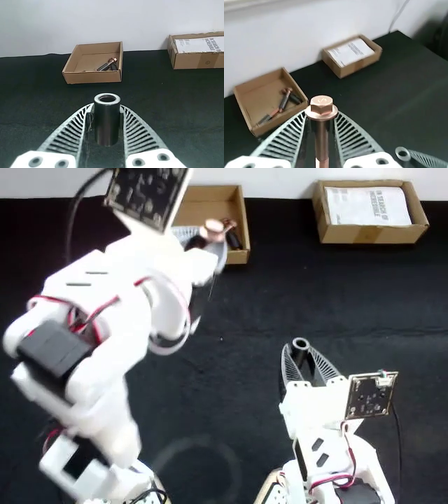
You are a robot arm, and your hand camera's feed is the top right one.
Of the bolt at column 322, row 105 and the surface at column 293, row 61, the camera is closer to the bolt at column 322, row 105.
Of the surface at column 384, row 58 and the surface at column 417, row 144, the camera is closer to the surface at column 417, row 144.
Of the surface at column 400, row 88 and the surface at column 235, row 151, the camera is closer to the surface at column 235, row 151.
